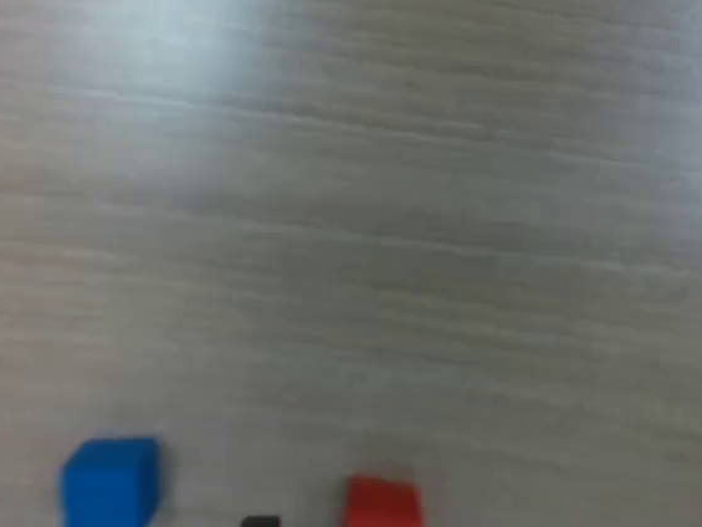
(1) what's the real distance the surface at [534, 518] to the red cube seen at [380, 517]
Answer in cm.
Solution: Approximately 6.4cm.
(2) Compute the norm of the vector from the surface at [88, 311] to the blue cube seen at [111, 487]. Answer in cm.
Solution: Looks like 6.1cm.
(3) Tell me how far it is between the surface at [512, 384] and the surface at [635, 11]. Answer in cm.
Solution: ~13.1cm
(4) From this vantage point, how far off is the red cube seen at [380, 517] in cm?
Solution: The camera is 24.7cm from the red cube seen at [380, 517].
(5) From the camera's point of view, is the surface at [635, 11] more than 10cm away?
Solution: yes
